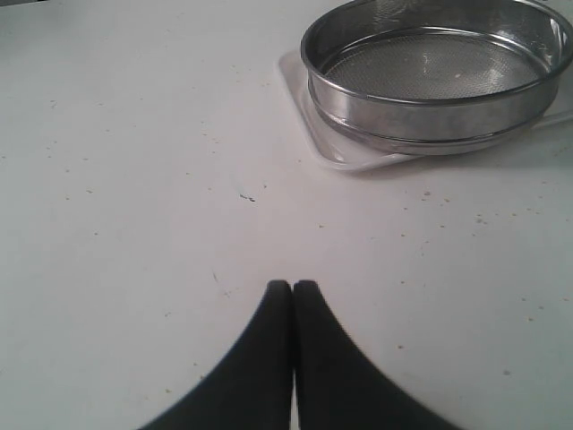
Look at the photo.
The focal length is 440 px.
- For this image, determine the depth of the point at <527, 179>. I need it in inches.
- around 12.4 inches
- Camera-to-point at <125, 371> range in inches?
- around 9.4 inches
- Taking the point at <556, 174> as the reference, how far behind it is the point at <177, 156> in depth in inches?
- around 2.3 inches
- Guess how far the point at <274, 268> is from the lens. I need it in inches.
- around 10.9 inches
- depth from camera for the point at <483, 192>
I need it in inches.
- around 12.1 inches
